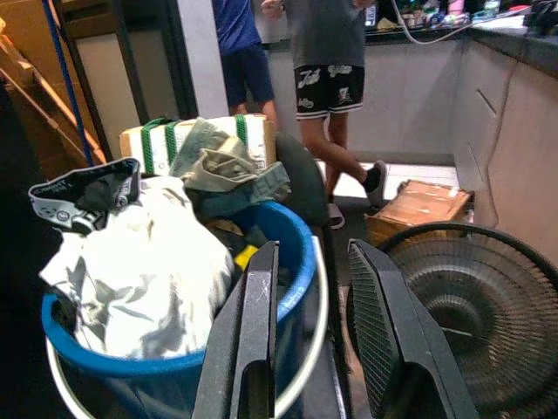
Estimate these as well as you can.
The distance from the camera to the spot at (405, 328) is 7.2 cm.
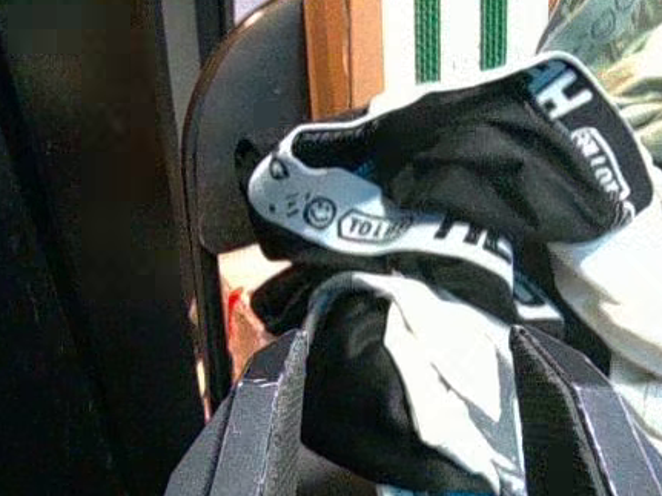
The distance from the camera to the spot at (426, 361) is 21.7 cm.
